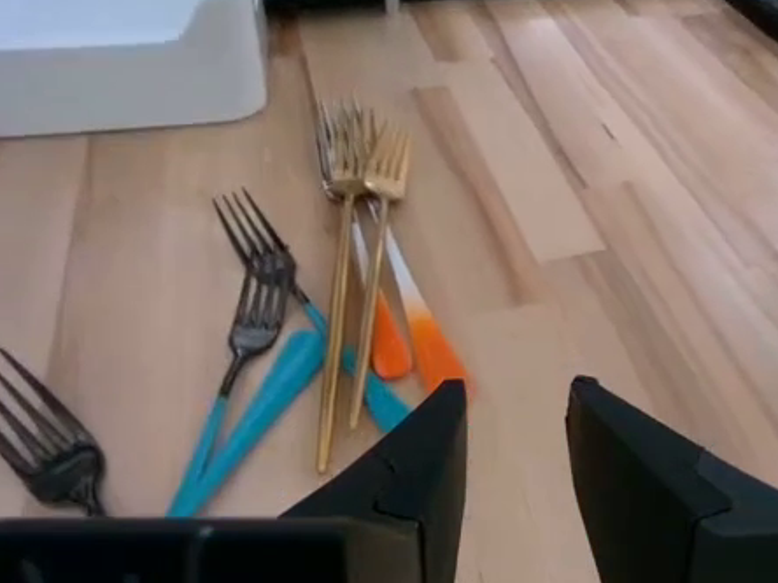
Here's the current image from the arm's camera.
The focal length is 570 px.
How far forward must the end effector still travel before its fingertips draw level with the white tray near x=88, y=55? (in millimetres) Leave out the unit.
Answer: 237
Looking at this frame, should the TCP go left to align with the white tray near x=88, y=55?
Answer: Yes
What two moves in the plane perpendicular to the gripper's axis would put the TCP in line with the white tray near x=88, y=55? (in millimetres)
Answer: 218 left; 75 up
